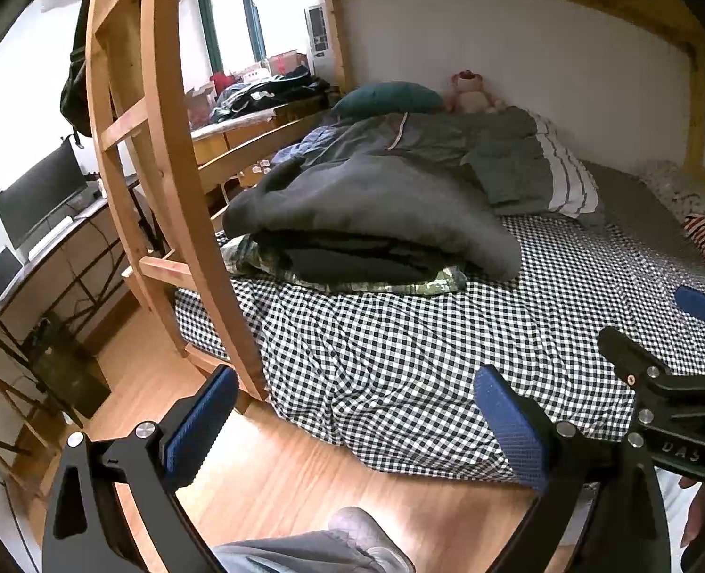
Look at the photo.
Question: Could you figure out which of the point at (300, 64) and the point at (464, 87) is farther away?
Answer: the point at (300, 64)

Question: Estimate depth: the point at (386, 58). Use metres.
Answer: Close to 1.122 m.

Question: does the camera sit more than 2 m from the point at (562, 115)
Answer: Nope.

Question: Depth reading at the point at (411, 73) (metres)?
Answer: Its depth is about 1.139 m.

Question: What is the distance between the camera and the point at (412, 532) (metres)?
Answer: That's 0.541 m.

